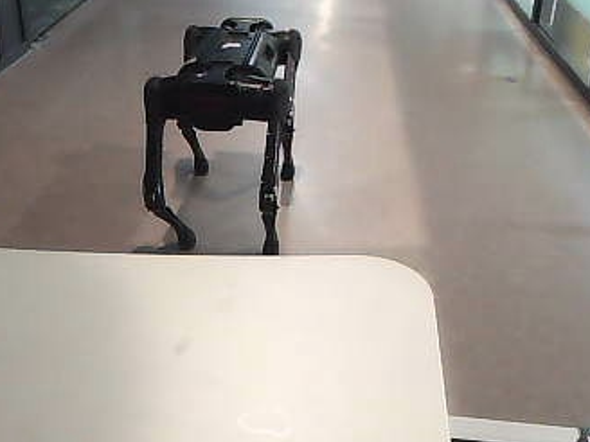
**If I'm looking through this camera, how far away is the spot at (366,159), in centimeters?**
265.7 cm

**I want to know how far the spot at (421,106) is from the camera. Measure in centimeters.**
312.2 cm

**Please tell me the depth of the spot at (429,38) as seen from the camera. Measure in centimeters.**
399.5 cm

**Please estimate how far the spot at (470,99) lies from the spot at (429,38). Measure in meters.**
0.890 m

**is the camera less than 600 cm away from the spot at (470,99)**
yes

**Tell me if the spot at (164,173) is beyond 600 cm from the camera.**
no

